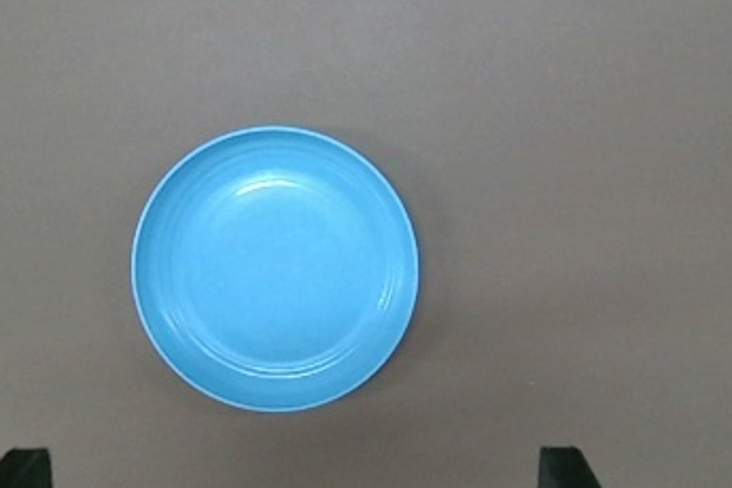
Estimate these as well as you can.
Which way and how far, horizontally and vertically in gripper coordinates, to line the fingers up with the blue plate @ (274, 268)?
Shift 0.044 m left and 0.055 m down.
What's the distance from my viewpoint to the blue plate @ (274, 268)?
Close to 0.583 m.
